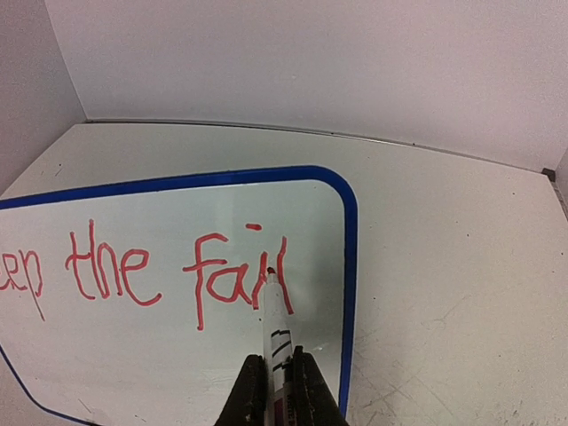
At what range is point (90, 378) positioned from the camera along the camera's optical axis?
0.18 m

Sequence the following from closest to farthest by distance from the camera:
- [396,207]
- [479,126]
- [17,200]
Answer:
[17,200], [396,207], [479,126]

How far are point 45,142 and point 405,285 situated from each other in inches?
33.95

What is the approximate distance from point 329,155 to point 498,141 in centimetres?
32.0

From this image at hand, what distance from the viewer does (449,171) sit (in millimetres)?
429

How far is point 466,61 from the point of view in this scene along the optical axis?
374 millimetres

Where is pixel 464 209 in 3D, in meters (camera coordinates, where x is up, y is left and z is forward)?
(0.008, -0.260, 0.371)

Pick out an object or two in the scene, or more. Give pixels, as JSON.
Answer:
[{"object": "marker", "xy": [272, 306]}]

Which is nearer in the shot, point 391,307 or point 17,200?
point 17,200

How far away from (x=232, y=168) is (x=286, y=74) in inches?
7.79

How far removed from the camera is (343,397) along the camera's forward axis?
0.533ft

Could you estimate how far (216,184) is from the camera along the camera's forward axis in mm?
131

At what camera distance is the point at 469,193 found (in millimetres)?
393

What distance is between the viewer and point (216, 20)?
460mm

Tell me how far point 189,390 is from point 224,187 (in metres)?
0.14

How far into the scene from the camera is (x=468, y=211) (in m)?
0.37

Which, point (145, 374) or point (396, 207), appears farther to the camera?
point (396, 207)

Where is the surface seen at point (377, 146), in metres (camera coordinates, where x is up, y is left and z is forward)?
(0.114, -0.167, 0.484)
